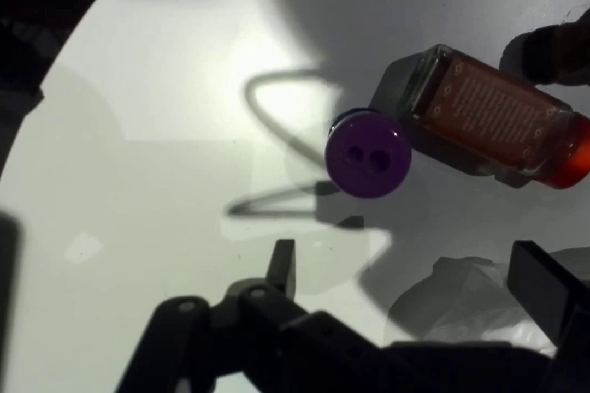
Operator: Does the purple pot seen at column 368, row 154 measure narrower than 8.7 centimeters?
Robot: Yes
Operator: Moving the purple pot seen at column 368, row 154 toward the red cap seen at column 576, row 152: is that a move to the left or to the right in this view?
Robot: right
